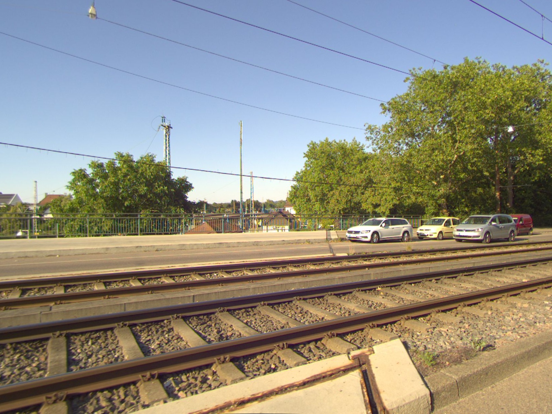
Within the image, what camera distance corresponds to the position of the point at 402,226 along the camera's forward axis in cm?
2142

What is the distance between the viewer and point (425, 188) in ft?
112

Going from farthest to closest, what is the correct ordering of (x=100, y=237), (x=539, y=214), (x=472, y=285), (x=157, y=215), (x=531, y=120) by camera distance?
1. (x=539, y=214)
2. (x=531, y=120)
3. (x=157, y=215)
4. (x=100, y=237)
5. (x=472, y=285)

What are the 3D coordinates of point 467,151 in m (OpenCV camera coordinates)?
(18.69, -5.19, 34.20)

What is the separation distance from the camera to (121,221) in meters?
22.7

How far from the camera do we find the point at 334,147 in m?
64.2

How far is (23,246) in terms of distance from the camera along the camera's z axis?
487 inches

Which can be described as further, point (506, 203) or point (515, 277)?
point (506, 203)

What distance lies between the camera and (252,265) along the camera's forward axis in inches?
337

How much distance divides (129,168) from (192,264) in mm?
16224

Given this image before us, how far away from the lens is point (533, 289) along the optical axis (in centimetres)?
625

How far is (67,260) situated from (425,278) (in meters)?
9.90

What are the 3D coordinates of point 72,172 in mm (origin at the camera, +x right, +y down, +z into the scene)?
(-13100, -2135, 21324)

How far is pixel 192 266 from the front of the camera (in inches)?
307

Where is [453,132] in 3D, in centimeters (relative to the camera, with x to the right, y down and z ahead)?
(1657, -670, 3261)

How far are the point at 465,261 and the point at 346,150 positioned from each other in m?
55.9

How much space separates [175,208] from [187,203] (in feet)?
12.4

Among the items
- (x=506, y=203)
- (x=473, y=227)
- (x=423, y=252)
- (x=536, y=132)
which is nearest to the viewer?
(x=423, y=252)

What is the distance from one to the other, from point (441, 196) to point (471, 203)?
4.86 metres

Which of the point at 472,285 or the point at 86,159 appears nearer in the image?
the point at 472,285

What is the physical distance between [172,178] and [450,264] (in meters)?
20.6

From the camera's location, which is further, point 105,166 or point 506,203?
point 506,203

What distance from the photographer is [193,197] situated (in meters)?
26.9
